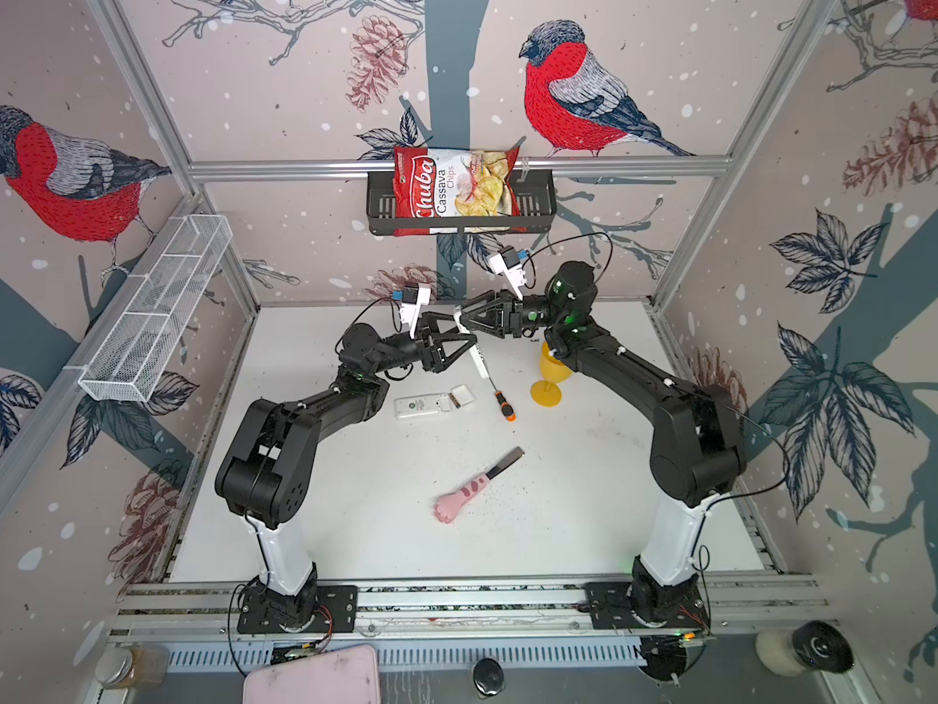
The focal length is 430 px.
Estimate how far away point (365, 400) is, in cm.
68.8
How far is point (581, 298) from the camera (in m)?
0.661
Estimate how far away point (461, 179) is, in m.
0.886
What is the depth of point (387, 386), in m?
0.758
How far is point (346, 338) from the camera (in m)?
0.681
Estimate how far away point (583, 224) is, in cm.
109.8
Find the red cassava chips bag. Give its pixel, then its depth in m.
(437, 192), 0.888 m
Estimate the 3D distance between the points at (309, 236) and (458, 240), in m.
0.391
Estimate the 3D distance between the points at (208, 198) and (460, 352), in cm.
73.8
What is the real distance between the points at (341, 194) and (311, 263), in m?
0.239
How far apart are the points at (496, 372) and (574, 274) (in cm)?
44.6
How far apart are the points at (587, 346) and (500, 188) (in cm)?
39.3
